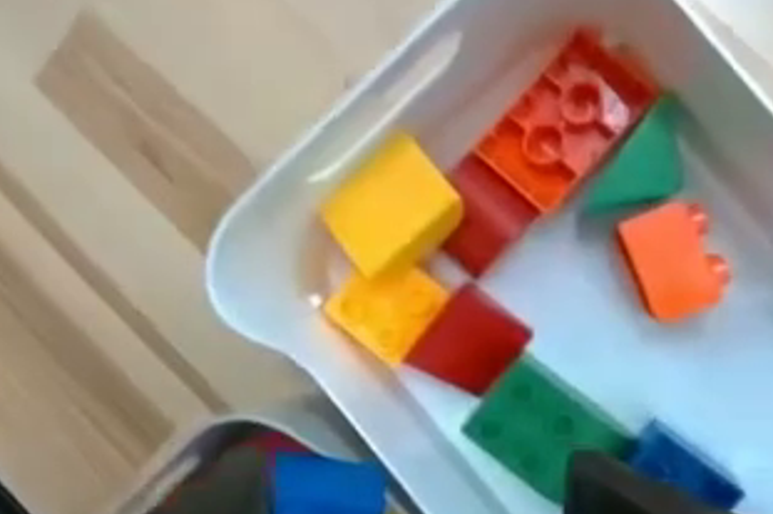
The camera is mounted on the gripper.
Query: Determine the physical width of the orange block at 679,274. A rough figure will do. Use a full sentence.
Result: The breadth of the orange block at 679,274 is about 2 cm.
Query: What is the length of the orange block at 679,274 at its widest or tallest, whichever is longer? A rough figure will do. Use a full sentence.
Result: Judging from the image, the orange block at 679,274 is about 3 cm long.
Query: In three-dimensional space, how far apart are the green block at 530,423 and the orange block at 679,274? A rough figure will do. Use a full sentence.
Result: The distance of the green block at 530,423 from the orange block at 679,274 is about 7 cm.
